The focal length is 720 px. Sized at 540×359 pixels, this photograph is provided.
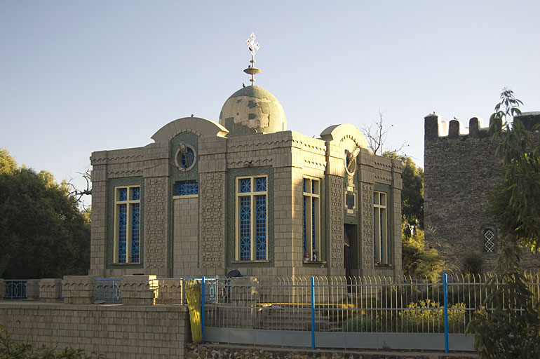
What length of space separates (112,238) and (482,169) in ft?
65.4

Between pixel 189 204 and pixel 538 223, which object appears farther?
pixel 189 204

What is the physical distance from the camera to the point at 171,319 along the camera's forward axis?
1766 cm

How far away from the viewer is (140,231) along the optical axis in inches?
955

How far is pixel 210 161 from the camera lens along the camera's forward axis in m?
23.0

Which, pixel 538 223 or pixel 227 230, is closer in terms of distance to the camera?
pixel 538 223

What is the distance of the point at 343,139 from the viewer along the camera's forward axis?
962 inches

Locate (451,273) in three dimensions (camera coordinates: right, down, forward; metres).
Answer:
(8.59, 4.44, 34.19)

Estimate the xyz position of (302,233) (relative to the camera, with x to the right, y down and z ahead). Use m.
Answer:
(0.98, 1.63, 21.66)

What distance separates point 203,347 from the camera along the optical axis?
677 inches

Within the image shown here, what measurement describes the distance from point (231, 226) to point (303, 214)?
2308 mm

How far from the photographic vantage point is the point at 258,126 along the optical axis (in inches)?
982

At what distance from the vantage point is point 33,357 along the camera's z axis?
367 inches

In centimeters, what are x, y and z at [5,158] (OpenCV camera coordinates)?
(-1285, -101, 3512)

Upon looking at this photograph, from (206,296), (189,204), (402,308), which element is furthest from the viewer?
(189,204)

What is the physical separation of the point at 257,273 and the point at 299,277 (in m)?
1.31

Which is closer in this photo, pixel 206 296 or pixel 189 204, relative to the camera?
pixel 206 296

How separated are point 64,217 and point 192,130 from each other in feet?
43.3

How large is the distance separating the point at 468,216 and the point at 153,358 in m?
22.6

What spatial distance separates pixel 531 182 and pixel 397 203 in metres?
14.9

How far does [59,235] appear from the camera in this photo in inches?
1283

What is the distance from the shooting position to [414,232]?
4675 centimetres

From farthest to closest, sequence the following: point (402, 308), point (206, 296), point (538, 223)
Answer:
1. point (206, 296)
2. point (402, 308)
3. point (538, 223)
